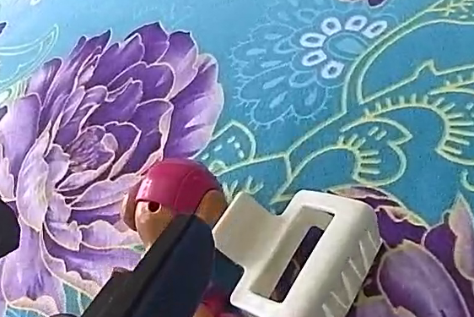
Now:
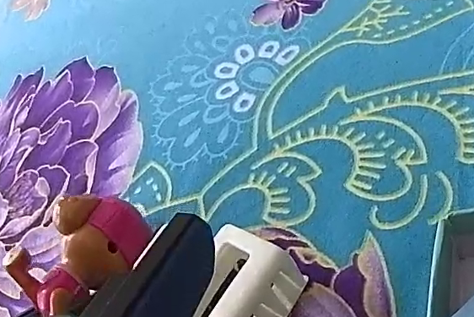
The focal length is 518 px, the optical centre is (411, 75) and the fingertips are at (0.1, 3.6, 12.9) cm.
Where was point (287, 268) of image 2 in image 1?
[371, 228]
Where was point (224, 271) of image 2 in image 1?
[301, 232]
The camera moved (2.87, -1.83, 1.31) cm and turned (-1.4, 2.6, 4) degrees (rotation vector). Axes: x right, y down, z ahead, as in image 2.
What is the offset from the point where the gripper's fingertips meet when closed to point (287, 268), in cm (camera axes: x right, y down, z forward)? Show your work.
Same point in image 1: (371, 228)
Lens distortion: too large to triangulate
Depth: about 16.2 cm
Right of the camera: about -4.2 cm
Down from the camera: about 6.5 cm
From the fingertips = (right, down, depth) - fingertips = (-4.2, 6.5, 16.2) - (0.1, 3.6, 12.9) = (-4.3, 2.9, 3.3) cm
Would closing now pinch that exact spot? no
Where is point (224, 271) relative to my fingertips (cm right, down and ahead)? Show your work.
Same point in image 1: (301, 232)
Lens distortion: too large to triangulate
Depth: about 15.8 cm
Right of the camera: about -6.3 cm
Down from the camera: about 6.6 cm
From the fingertips = (right, down, depth) - fingertips = (-6.3, 6.6, 15.8) - (0.1, 3.6, 12.9) = (-6.4, 3.0, 2.9) cm
Would closing now pinch that exact spot? no
